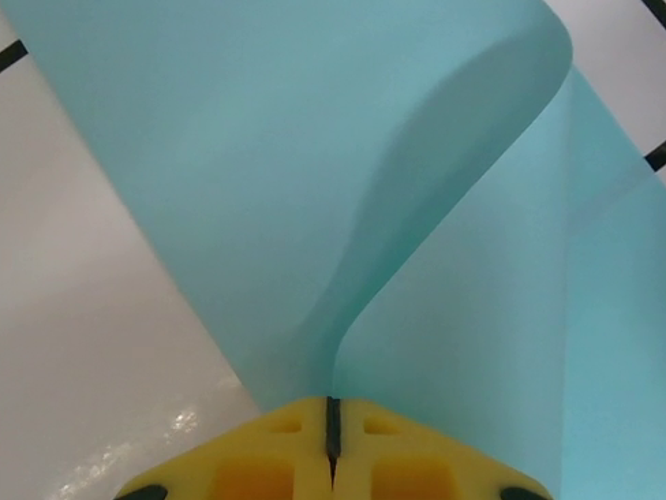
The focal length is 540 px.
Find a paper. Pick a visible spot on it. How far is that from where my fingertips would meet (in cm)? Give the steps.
Where the fingertips would meet: at (334, 426), depth ≈ 9.4 cm
Paper: at (345, 127), depth ≈ 11.4 cm
Forward = object depth - fingertip depth = 11.4 - 9.4 = 2.0 cm
Right of the fingertips ≈ 0.3 cm
Down from the fingertips ≈ -5.6 cm
Total distance = √(forward² + right² + down²) = √(2.0² + 0.3² + (-5.6)²) = 6.0 cm
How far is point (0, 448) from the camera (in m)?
0.11
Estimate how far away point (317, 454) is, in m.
0.07
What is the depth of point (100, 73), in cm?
11.6
